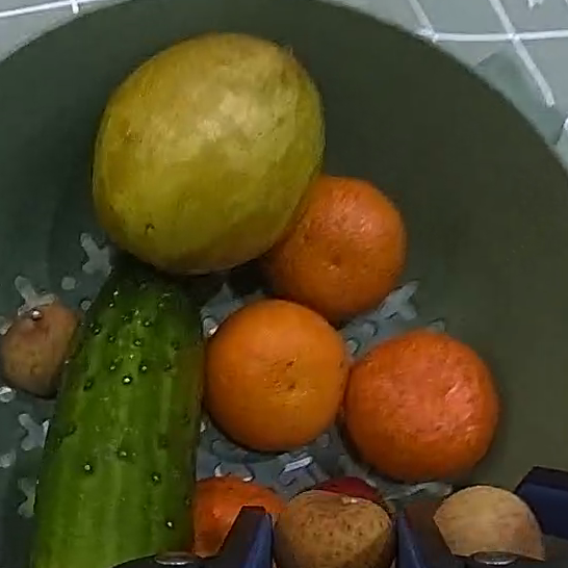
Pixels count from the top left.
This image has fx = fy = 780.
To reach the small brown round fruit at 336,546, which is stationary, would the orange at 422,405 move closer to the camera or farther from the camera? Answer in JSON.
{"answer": "closer"}
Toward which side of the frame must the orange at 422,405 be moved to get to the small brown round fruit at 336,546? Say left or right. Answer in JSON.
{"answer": "left"}
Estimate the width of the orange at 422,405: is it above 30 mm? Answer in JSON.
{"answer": true}
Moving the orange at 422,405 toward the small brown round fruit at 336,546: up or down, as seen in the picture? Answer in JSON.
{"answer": "down"}
